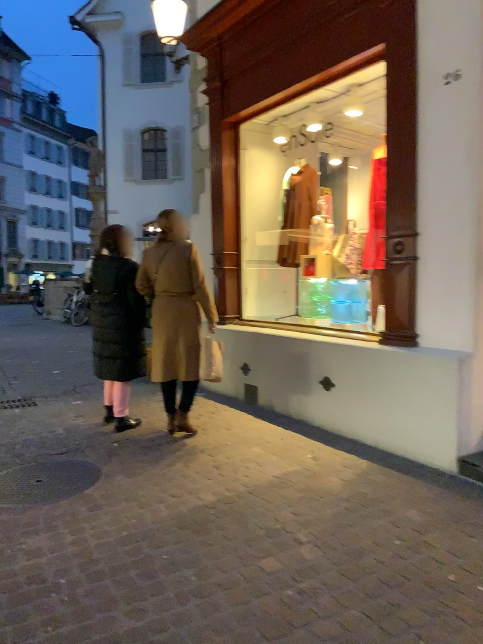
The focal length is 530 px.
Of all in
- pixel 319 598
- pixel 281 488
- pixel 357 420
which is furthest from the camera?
pixel 357 420

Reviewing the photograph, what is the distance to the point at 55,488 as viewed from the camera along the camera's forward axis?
3.12 m

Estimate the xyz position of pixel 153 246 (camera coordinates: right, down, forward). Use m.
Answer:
(-0.64, -0.51, 3.95)

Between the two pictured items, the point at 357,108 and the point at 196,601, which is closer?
the point at 196,601

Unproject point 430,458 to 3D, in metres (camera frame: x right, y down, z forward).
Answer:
(1.15, 0.87, 3.25)

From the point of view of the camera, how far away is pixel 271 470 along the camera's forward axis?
3.25 meters

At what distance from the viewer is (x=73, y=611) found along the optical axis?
1.98 metres

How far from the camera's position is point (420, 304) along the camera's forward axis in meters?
3.43

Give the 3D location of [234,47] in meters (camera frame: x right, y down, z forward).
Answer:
(-0.06, -2.48, 4.97)

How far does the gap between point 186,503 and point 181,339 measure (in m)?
1.37

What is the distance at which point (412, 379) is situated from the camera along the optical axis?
3340 millimetres

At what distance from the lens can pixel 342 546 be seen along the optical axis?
2.36 metres

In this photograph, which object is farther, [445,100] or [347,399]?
[347,399]

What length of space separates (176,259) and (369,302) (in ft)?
5.61

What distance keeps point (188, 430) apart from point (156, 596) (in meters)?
1.94

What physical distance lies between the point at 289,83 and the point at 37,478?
11.6 ft

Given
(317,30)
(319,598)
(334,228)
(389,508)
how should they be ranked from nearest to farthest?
(319,598) → (389,508) → (317,30) → (334,228)

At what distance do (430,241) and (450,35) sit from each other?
1.20 m

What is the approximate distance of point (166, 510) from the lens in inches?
109

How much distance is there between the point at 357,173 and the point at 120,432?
287 cm

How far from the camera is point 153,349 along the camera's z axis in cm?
397

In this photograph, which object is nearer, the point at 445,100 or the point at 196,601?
the point at 196,601

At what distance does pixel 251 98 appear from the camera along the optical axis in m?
4.87
